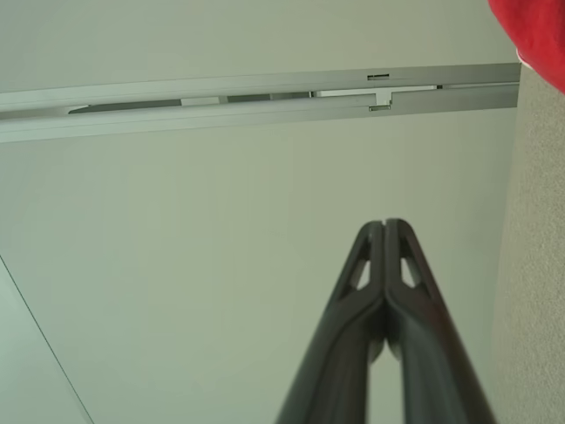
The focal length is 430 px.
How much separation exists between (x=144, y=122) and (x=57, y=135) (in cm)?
12.5

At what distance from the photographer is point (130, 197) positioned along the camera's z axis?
664mm

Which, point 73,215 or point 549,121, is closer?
point 549,121

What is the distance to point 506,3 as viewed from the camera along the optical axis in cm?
14.7

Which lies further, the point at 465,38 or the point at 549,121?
the point at 465,38

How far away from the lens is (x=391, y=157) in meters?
0.562

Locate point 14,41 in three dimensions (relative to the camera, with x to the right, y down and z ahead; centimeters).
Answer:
(-32.7, -21.2, 59.0)

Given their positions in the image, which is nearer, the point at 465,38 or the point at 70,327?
the point at 465,38

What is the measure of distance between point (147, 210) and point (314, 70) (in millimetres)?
317

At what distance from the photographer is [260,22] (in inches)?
20.45

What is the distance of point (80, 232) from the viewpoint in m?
0.710

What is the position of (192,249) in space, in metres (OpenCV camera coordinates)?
(-0.129, 0.056, 0.686)

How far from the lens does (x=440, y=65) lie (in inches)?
19.57

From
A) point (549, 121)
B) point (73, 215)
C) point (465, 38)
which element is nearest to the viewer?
point (549, 121)

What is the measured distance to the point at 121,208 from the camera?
2.214 feet

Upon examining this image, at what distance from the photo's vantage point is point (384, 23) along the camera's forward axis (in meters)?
0.492

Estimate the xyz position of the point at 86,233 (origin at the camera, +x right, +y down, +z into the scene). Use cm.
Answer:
(-28.3, 3.1, 70.8)

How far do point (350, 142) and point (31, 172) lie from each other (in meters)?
0.452

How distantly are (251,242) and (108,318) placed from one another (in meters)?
0.297

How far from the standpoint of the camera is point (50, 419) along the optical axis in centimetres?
93.0

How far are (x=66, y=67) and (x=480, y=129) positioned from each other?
53.6 centimetres

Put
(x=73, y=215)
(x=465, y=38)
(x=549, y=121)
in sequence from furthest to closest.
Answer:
(x=73, y=215)
(x=465, y=38)
(x=549, y=121)

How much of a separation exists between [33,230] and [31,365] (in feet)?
0.956
